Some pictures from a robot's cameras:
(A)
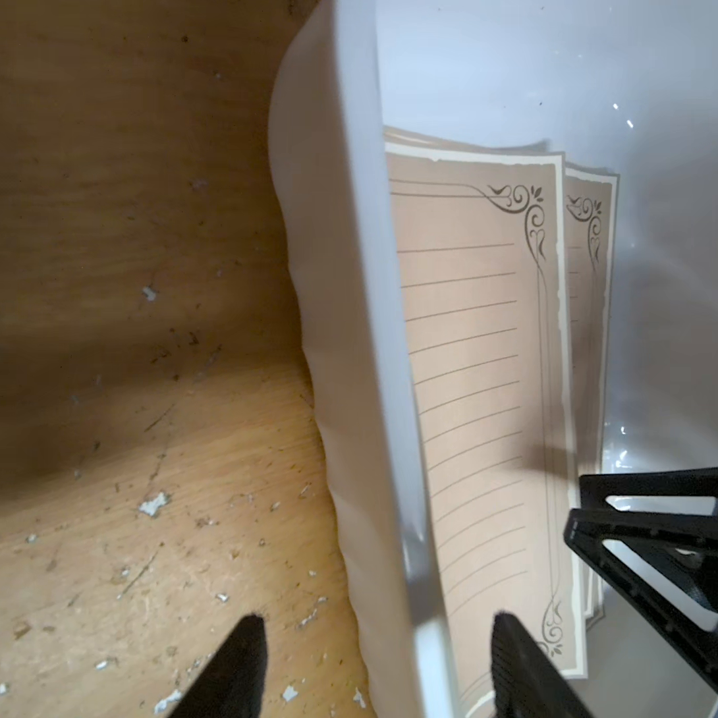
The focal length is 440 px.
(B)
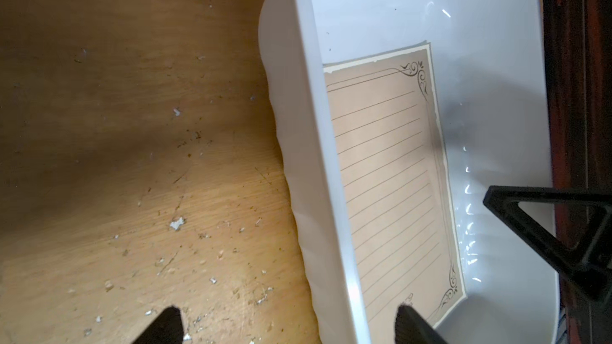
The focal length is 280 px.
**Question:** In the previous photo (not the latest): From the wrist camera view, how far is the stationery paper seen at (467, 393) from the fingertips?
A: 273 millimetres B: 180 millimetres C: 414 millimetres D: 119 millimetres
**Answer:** D: 119 millimetres

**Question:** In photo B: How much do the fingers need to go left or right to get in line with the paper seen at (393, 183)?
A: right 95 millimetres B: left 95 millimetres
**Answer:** A: right 95 millimetres

